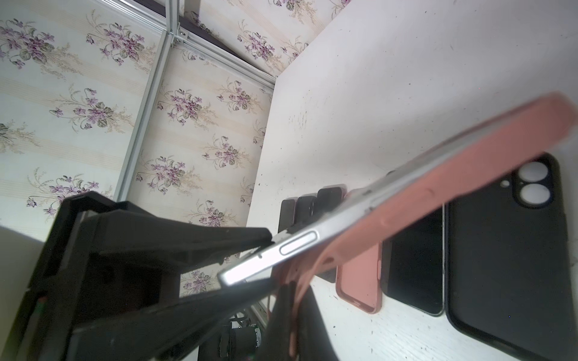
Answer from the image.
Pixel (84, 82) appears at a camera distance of 58.6 cm.
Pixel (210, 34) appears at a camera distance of 74.9 cm.
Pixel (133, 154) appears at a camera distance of 61.7 cm.
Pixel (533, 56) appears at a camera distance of 18.6 cm.
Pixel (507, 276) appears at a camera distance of 16.7 cm.
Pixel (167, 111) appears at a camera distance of 69.2 cm.
